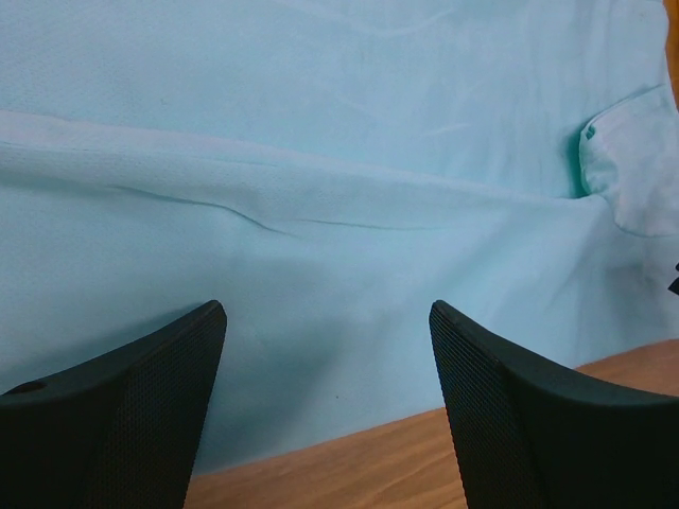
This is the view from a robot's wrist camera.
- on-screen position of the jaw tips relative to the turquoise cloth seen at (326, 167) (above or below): below
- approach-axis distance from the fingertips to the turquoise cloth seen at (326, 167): 6.7 cm
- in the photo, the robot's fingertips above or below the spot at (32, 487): above
